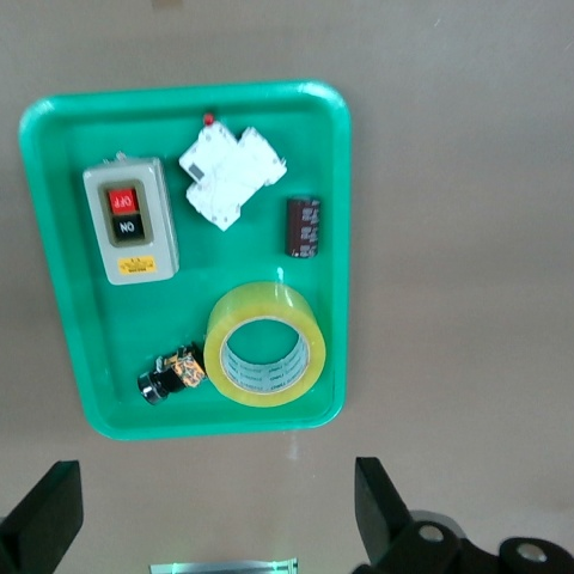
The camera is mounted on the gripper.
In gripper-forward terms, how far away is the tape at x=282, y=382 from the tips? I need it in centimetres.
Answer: approximately 27.9 centimetres
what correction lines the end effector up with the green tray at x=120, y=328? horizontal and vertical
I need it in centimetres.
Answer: left by 12.0 centimetres / up by 0.0 centimetres
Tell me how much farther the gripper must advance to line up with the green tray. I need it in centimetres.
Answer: approximately 29.8 centimetres
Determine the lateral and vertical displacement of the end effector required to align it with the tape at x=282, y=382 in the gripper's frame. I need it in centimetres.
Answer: right by 4.1 centimetres / down by 4.9 centimetres
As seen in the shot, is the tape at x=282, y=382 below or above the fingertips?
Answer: above
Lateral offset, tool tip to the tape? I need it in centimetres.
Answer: right by 4.1 centimetres
